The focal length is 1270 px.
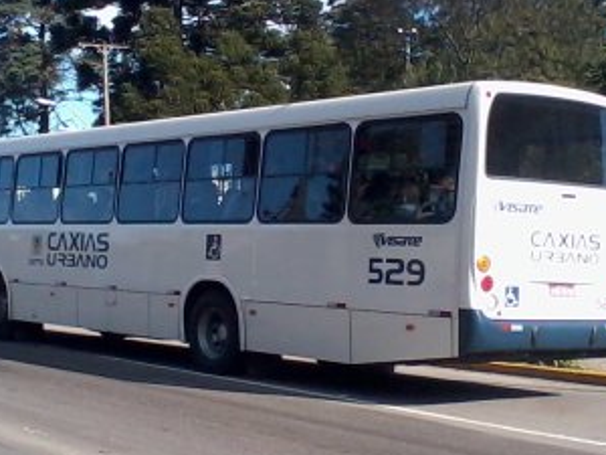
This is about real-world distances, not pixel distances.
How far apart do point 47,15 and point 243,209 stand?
51.8m

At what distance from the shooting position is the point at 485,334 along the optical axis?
12.7m

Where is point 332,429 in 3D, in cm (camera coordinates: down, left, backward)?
(183, -26, -1164)

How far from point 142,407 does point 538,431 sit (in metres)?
4.00

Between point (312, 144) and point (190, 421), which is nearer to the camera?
point (190, 421)

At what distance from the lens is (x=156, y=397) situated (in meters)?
13.8

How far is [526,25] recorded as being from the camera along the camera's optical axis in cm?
5076

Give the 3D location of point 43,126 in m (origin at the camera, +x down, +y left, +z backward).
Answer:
(-4.61, 11.86, -57.63)

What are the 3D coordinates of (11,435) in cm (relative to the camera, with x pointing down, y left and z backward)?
(182, 255, -1114)

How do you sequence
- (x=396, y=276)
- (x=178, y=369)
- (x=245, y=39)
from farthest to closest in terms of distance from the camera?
1. (x=245, y=39)
2. (x=178, y=369)
3. (x=396, y=276)

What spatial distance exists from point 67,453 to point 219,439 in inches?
54.6

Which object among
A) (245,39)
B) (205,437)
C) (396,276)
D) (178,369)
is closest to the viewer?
(205,437)

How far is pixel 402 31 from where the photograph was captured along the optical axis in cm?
5662

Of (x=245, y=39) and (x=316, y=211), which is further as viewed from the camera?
(x=245, y=39)

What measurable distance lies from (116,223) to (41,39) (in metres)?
49.7

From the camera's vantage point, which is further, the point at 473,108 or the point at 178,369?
the point at 178,369

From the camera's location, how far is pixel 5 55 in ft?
216

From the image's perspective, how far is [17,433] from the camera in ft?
36.9

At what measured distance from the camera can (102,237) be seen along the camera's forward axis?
18.1m

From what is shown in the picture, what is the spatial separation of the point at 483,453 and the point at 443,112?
158 inches

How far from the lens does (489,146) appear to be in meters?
12.8

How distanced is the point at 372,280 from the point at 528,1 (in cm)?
4084

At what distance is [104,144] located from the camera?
18271 millimetres
